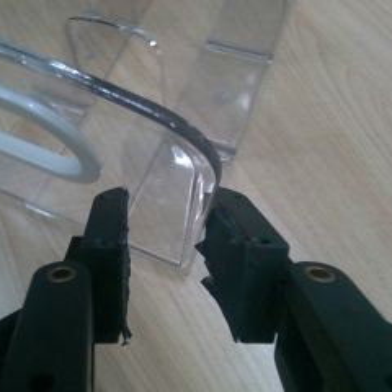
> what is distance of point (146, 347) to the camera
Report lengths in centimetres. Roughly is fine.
18cm.
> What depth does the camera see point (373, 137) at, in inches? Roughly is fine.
9in.
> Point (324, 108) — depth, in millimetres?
242mm.
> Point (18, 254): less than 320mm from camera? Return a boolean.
True
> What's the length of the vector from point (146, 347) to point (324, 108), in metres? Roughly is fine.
0.18m.
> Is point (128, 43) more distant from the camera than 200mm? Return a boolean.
True
